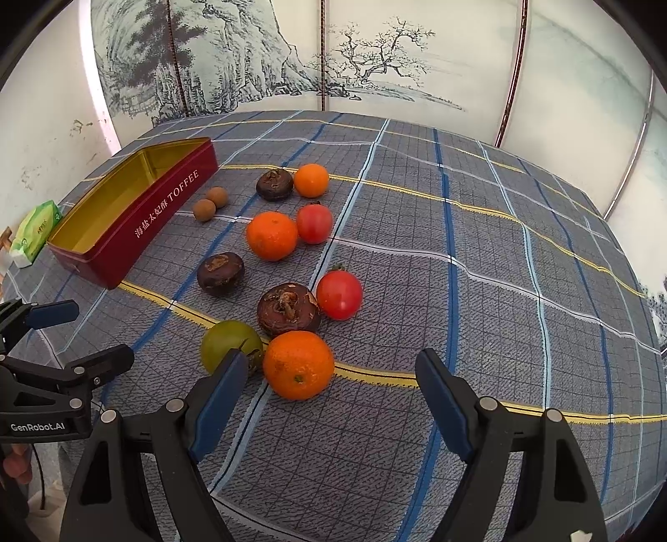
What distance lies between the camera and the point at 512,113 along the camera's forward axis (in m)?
0.418

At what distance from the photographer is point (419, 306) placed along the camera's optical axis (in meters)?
0.177

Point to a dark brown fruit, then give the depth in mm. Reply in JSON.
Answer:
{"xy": [288, 309], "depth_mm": 150}

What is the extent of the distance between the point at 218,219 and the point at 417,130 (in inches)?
16.90

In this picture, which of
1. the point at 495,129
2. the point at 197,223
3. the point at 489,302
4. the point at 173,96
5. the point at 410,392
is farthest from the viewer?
the point at 173,96

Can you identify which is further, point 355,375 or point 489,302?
point 489,302

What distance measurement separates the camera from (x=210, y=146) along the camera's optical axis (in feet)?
0.930

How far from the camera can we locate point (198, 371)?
14.8cm

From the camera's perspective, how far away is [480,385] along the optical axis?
142 millimetres

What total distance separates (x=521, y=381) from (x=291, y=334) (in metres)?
0.168

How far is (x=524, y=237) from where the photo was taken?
22.8 centimetres

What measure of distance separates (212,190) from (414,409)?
27.3cm

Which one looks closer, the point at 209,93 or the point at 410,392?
the point at 410,392

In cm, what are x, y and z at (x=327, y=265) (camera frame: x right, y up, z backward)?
(-0.4, 1.4, -20.5)

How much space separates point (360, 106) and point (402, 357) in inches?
26.41

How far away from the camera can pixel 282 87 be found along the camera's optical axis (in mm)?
566

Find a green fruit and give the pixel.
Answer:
[227,348]

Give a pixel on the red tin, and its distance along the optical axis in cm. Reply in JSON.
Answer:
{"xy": [167, 204], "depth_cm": 23.9}

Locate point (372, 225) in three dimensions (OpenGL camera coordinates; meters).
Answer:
(0.039, 0.054, -0.237)

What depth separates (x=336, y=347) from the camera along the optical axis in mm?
162
